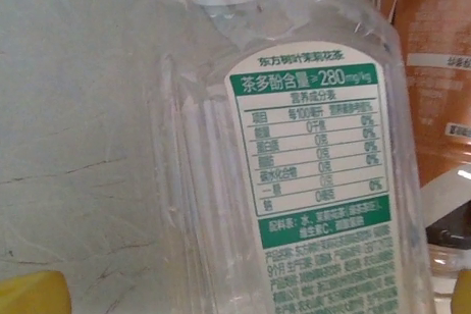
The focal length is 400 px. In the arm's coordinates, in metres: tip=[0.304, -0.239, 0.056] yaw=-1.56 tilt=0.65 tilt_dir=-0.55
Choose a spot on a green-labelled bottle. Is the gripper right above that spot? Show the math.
Green-labelled bottle: pixel (304, 222)
Where the gripper would land: (260, 293)
Gap right in the picture: about -0.002 m
Gap up in the picture: about 0.019 m
Picture right, in the arm's axes = (cos(yaw), sin(yaw)) = (cos(-1.56), sin(-1.56)) = (0.011, -1.000)
Picture up, in the arm's axes = (-sin(yaw), cos(yaw)) = (1.000, 0.011)
Move = gap right * picture right + gap up * picture up = -0.002 * (0.011, -1.000) + 0.019 * (1.000, 0.011) = (0.019, 0.002) m
Goal = tip + move = (0.304, -0.239) + (0.019, 0.002) = (0.323, -0.237) m
Length of the move = sqrt(0.019^2 + 0.002^2) = 0.019 m
Lined up (within 0.02 m)? 0.019 < 0.02, so yes
